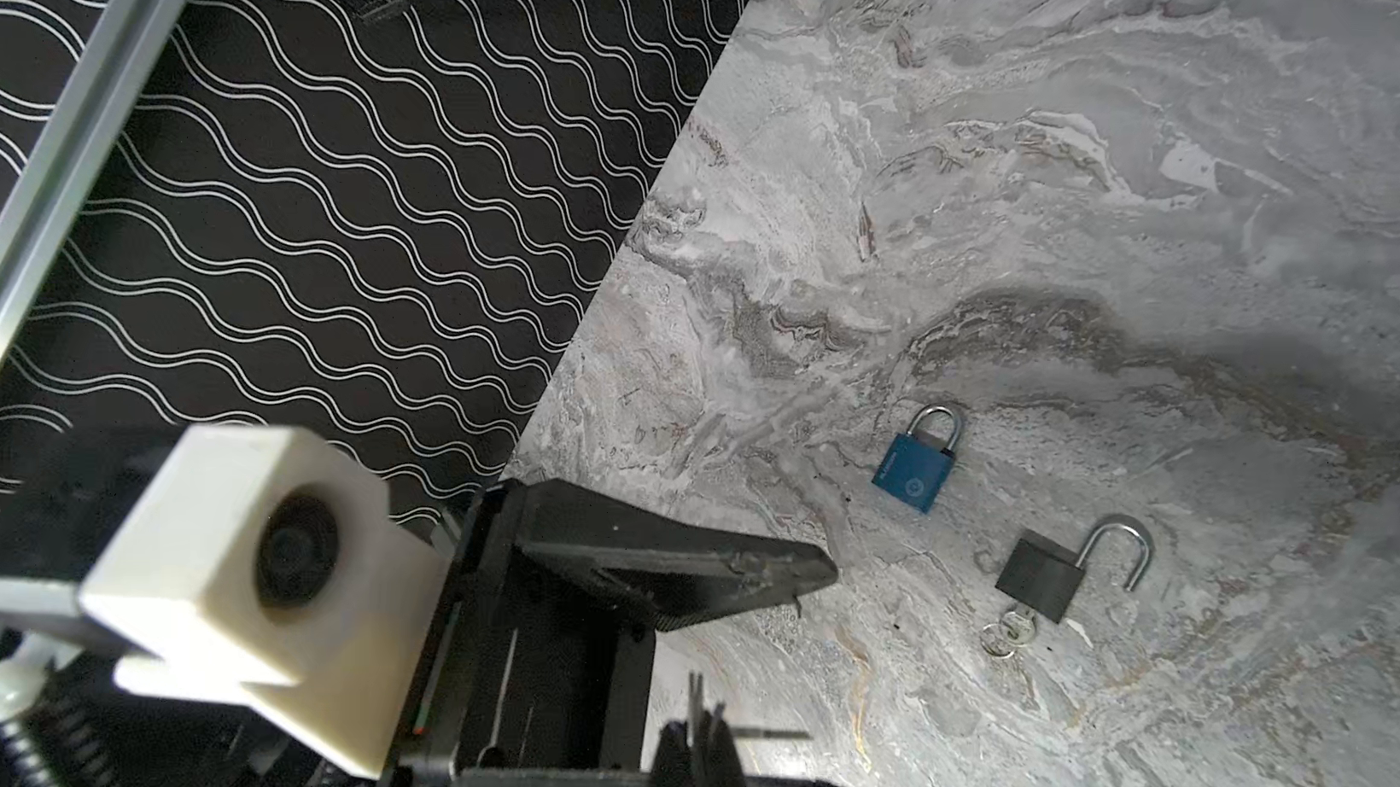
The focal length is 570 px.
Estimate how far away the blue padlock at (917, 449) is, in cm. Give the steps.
Real size ≈ 3.6 cm
Edges: (896, 437), (951, 468)
Apparent size = √((951 - 896)² + (468 - 437)²) = 63 px
Depth = focal length · real size / apparent size = 570 · 3.6 / 63 = 32.6 cm
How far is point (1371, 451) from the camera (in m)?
0.24
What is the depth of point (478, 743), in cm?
12.9
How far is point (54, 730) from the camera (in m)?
0.10
